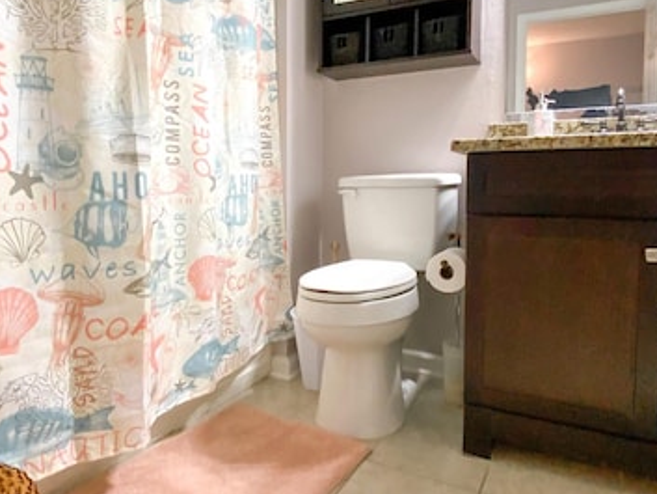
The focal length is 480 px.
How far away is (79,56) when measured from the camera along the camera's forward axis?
1.00m

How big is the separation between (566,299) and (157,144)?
1084 millimetres

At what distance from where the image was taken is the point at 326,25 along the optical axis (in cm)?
183

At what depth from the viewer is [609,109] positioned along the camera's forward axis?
5.10 feet

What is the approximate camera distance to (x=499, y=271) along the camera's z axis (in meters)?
1.25

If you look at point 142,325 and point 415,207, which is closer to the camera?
point 142,325

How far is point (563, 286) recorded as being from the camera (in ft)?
3.92

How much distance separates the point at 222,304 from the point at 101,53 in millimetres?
786

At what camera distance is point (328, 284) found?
1.36 metres

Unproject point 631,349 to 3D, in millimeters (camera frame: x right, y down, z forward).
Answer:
(695, 228, 1148)

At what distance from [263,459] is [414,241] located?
808 millimetres

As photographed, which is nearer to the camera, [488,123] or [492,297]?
[492,297]

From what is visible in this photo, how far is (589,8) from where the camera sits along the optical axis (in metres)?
1.57

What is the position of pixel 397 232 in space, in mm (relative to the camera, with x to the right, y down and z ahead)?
(232, -59, 1645)

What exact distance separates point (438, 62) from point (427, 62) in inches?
1.6

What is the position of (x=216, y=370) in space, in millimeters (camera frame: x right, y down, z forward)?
(-343, 365, 1474)

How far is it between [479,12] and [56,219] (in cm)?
149

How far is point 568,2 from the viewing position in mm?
1586

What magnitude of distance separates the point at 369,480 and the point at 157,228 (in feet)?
2.76

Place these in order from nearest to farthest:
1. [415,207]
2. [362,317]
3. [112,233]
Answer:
[112,233] → [362,317] → [415,207]

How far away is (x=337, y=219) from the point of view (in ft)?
6.67

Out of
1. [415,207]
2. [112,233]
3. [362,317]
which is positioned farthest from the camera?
[415,207]

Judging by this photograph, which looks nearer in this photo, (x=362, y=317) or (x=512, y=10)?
(x=362, y=317)
